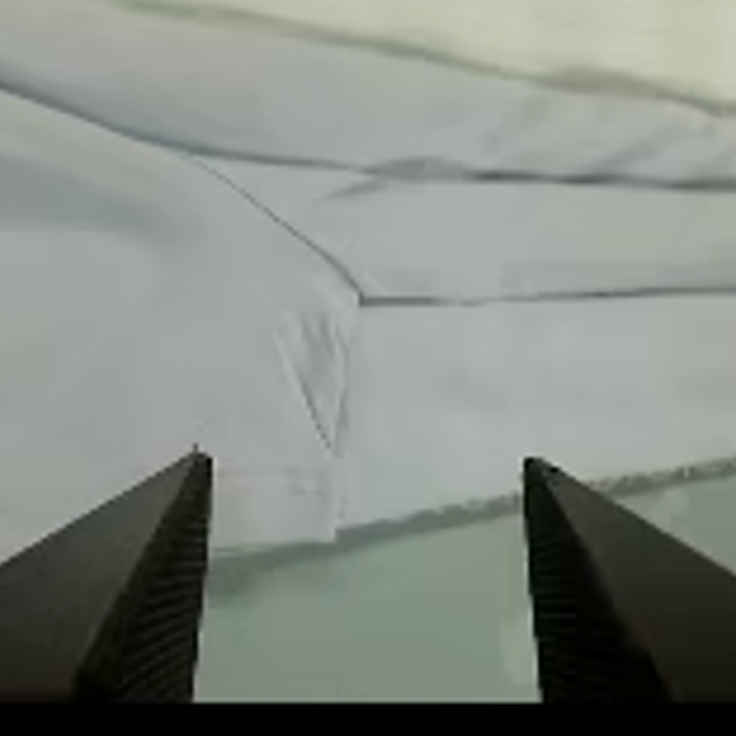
**Give the depth of point (228, 304) relative to the camera.**
36.1 centimeters

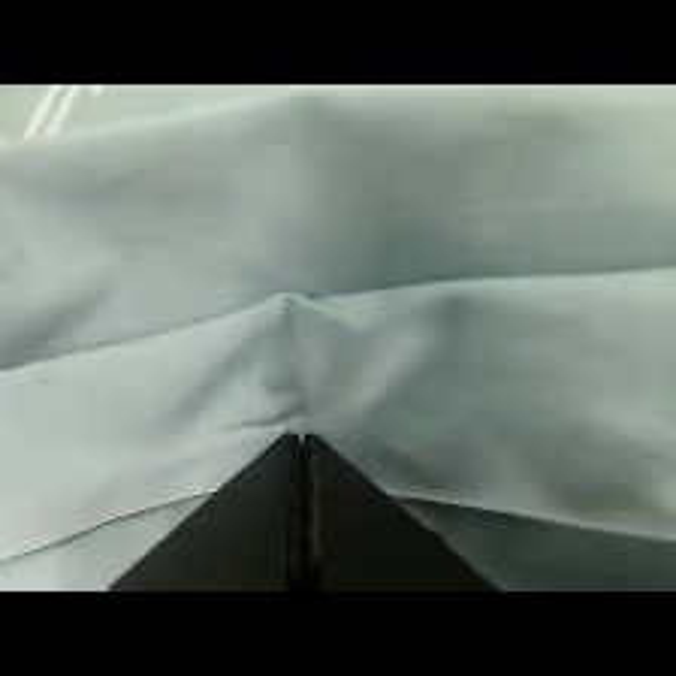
**Give the depth of point (25, 116) relative to the camera.**
17.4 centimeters

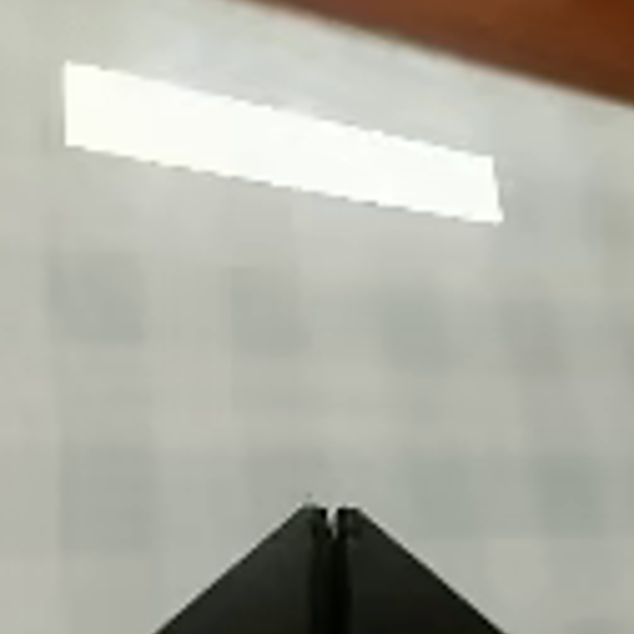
**Give the depth of point (540, 324) relative to the camera.**
59.5 centimeters

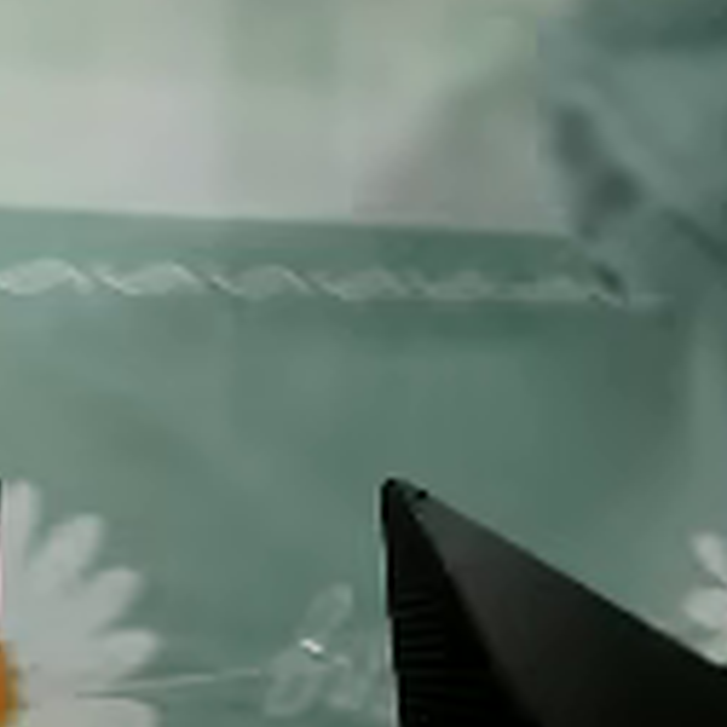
**Give the depth of point (274, 245) relative to the camera.**
40.9 centimeters

